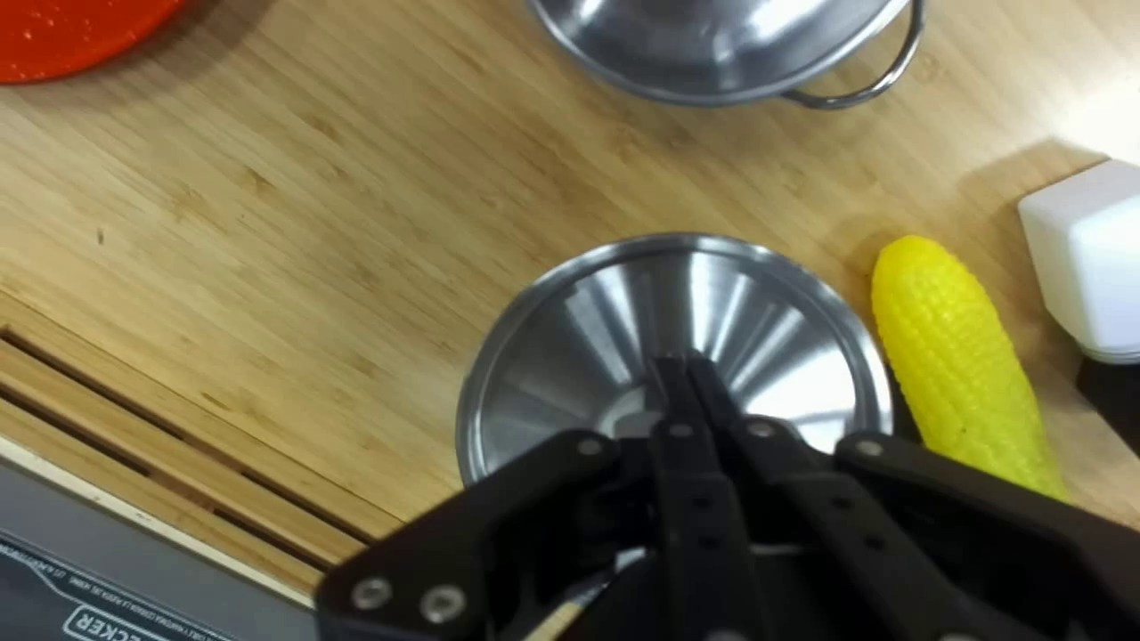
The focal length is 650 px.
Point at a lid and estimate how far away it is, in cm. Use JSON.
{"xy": [674, 292], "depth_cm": 17.1}
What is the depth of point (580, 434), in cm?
12.2
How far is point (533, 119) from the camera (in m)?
0.25
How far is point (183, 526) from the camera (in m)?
0.30
